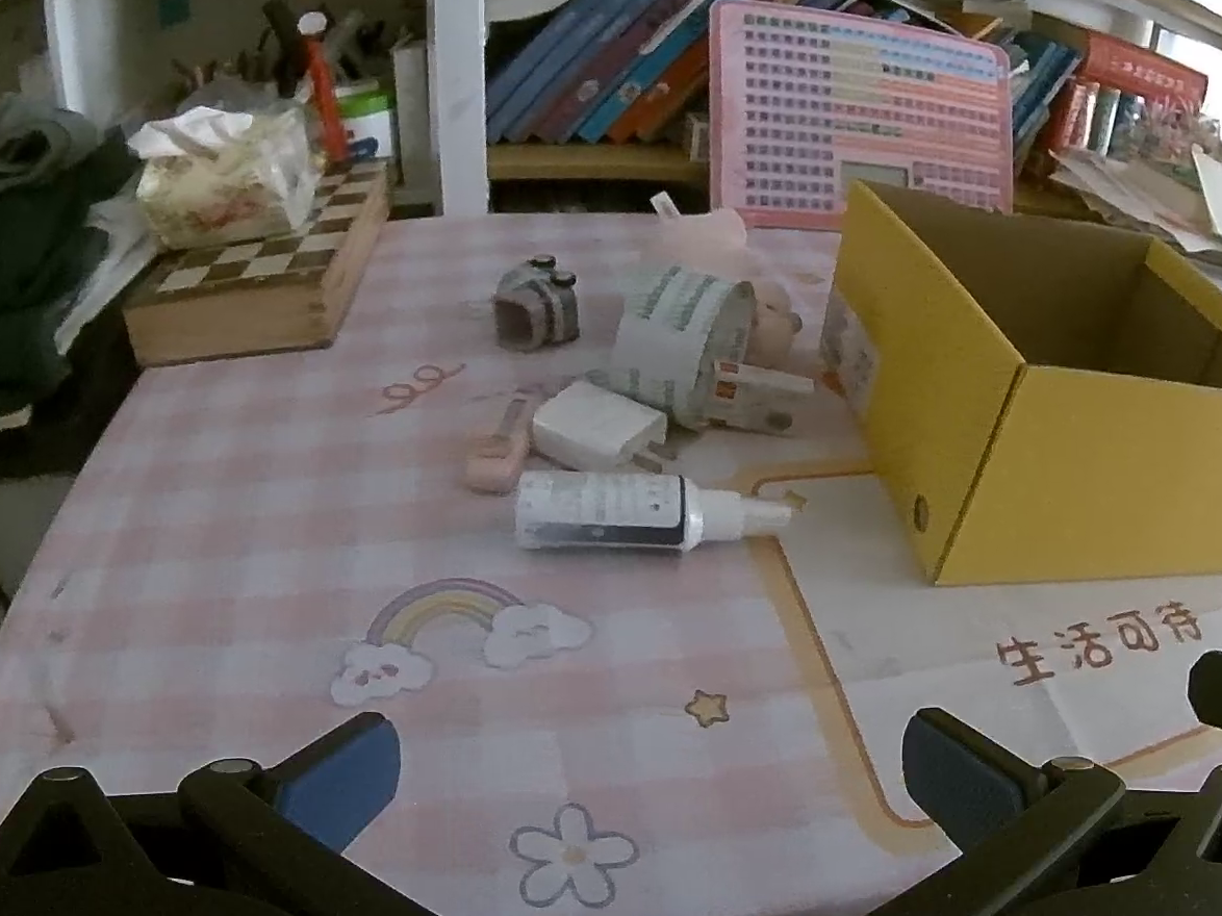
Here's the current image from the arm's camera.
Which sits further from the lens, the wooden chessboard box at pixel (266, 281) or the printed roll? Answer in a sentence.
Of the printed roll and the wooden chessboard box at pixel (266, 281), the one sitting further away is the wooden chessboard box.
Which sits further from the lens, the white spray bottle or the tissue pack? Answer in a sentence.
Of the tissue pack and the white spray bottle, the one sitting further away is the tissue pack.
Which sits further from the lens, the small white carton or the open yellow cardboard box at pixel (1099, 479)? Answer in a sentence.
Of the open yellow cardboard box at pixel (1099, 479) and the small white carton, the one sitting further away is the small white carton.
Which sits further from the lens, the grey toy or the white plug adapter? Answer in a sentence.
Of the white plug adapter and the grey toy, the one sitting further away is the grey toy.
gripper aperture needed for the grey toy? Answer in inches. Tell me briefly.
Width-wise, the grey toy comes in at 2.0 inches.
